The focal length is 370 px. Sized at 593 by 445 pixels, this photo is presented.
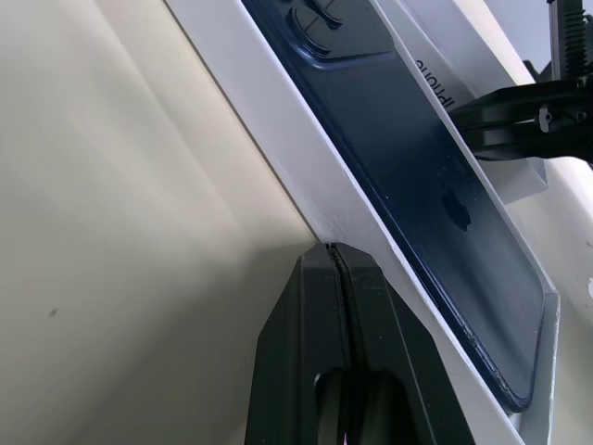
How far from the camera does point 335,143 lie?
0.303 feet

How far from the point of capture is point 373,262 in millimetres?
80

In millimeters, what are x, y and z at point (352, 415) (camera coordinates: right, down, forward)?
(9, 33, 62)

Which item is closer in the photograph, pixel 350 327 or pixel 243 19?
pixel 350 327

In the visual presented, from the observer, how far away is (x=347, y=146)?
9.3cm

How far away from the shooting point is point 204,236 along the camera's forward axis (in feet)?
0.30

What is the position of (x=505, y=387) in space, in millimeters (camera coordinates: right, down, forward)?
(55, 43, 95)

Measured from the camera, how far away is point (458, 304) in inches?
3.75

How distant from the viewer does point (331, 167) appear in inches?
3.58

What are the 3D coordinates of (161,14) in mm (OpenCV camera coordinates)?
(-42, -65, 112)

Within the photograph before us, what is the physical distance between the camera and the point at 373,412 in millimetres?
59

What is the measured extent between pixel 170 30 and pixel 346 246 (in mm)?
83

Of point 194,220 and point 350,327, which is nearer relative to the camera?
point 350,327

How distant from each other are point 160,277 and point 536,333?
13.2cm

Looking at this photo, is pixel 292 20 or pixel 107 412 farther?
pixel 292 20

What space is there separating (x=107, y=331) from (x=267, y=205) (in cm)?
5.0

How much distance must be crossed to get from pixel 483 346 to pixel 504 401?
0.01m

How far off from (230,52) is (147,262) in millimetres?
60

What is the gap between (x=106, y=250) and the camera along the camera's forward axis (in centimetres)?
7.5

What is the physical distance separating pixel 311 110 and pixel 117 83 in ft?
0.17

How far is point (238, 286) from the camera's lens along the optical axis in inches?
3.62
